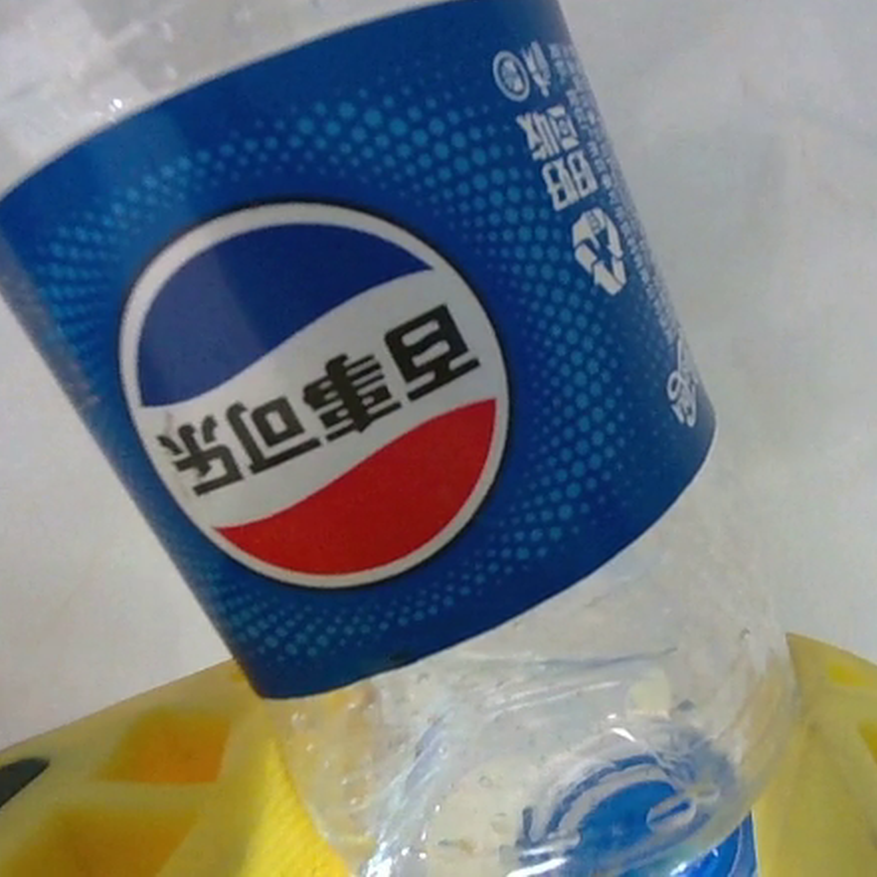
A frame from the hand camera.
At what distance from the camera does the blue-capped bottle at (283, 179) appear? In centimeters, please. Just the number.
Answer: 5.5
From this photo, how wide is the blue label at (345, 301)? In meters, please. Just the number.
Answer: 0.049
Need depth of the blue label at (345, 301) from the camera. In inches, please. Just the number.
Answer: 2.2
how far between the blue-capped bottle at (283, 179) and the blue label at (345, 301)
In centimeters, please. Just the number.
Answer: 0.9
